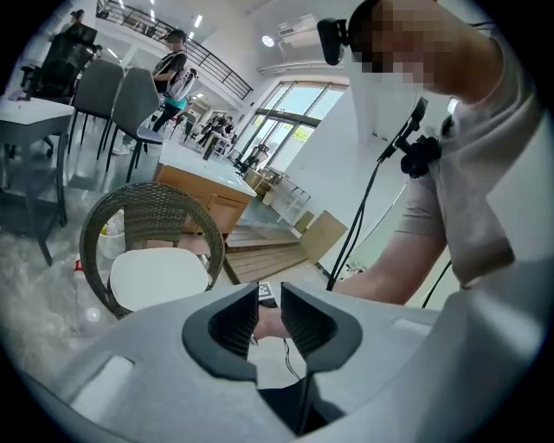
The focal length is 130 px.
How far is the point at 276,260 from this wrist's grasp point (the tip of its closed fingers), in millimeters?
1648

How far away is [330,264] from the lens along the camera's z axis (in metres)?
2.427

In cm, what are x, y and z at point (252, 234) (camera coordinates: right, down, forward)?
(-28.1, 19.8, 162.7)

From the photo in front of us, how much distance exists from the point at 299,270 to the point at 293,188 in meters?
1.617

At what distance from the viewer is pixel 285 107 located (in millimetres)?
3903

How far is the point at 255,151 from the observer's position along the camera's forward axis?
10.055 ft

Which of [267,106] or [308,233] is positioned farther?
[267,106]

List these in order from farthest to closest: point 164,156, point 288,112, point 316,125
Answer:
point 288,112
point 316,125
point 164,156

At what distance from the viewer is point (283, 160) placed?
3702 mm

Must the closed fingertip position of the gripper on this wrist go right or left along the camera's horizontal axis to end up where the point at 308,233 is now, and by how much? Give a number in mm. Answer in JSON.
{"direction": "right", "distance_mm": 710}

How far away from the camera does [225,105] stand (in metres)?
4.665

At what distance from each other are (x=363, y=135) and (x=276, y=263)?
9.293 ft

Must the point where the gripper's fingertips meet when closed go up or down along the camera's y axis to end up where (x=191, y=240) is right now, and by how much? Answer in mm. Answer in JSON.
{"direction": "down", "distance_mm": 126}

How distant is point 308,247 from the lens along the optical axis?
2650 millimetres

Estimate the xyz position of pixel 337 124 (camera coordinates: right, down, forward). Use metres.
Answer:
(1.512, -2.306, 2.574)

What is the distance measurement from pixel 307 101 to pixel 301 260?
4.864m

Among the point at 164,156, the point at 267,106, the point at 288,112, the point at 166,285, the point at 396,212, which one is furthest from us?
the point at 267,106

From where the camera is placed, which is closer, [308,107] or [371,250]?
[371,250]

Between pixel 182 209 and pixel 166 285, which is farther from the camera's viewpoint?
pixel 182 209

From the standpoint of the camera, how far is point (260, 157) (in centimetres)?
317.4

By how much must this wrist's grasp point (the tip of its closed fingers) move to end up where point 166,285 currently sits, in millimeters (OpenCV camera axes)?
(-430, 205, 283)

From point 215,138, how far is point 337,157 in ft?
8.669

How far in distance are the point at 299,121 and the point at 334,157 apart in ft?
6.499

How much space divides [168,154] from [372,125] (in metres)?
3.117

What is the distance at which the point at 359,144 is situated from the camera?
89.87 inches

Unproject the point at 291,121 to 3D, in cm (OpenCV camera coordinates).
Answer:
(55.1, -322.7, 370.5)

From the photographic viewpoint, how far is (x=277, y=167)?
3782 mm
